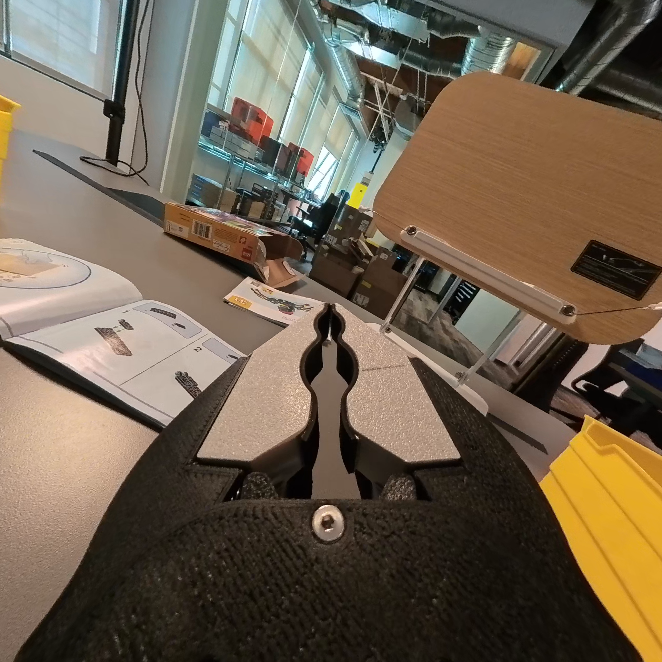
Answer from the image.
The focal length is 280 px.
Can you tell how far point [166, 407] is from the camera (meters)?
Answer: about 0.175 m
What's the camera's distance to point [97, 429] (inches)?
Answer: about 5.9 in
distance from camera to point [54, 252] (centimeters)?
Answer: about 25.5 cm
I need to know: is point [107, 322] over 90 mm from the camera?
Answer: yes
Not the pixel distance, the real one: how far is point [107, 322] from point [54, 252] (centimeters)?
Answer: about 11.9 cm
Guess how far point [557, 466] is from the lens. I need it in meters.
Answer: about 0.221 m
